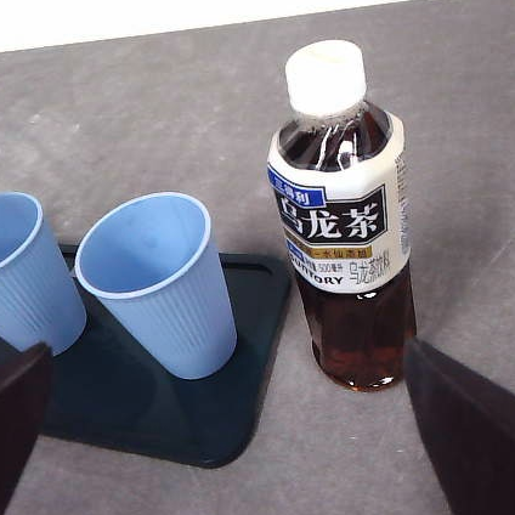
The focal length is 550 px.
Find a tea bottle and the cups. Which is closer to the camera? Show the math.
Tea bottle: pixel (340, 230), depth ≈ 23.7 cm
Cups: pixel (6, 271), depth ≈ 34.0 cm
Comparison: 23.7 < 34.0
Closer: tea bottle
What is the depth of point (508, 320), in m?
0.343
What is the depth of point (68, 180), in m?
0.575
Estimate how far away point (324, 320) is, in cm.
29.4
